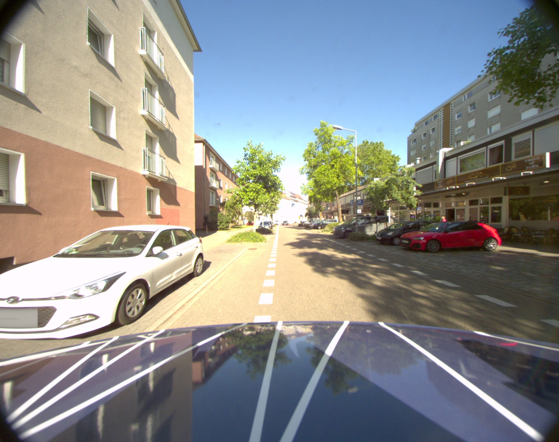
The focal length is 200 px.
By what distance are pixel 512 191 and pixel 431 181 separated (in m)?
8.20

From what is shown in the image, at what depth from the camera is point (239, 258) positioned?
9.12 meters

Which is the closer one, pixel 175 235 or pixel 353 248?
pixel 175 235

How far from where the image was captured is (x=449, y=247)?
9.01m

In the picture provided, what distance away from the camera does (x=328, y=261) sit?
789cm

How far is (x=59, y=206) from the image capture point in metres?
5.87

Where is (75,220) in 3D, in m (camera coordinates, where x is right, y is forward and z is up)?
(-6.59, 6.30, 0.07)

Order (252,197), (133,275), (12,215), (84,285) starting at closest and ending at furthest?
(84,285), (133,275), (12,215), (252,197)

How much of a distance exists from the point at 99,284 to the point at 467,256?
12274 millimetres

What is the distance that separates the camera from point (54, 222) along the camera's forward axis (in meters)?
5.72

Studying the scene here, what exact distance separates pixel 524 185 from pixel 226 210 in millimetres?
29544

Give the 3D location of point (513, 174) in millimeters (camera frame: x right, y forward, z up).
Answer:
(12485, 10515, 2580)

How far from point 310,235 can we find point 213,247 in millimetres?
12366

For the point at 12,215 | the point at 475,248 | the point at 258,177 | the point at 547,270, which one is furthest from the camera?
the point at 258,177

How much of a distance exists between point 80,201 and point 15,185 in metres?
1.53

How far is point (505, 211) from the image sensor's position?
12.6 m

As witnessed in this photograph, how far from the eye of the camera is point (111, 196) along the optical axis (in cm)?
777

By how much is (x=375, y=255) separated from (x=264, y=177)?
9.69 meters

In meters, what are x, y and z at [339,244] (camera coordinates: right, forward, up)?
(4.21, 14.02, -1.49)

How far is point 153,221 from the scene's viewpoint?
33.4 feet

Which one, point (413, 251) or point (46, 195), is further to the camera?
point (413, 251)

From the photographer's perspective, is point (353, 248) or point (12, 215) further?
point (353, 248)

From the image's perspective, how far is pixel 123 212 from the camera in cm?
826
